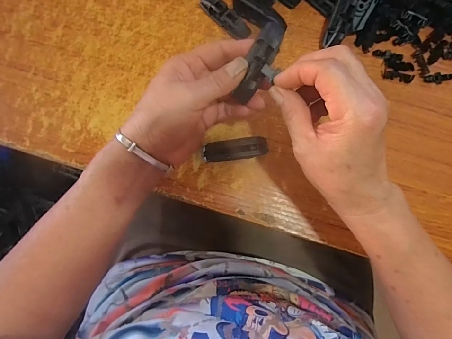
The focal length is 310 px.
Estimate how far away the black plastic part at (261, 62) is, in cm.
27.0
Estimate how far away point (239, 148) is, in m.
0.344
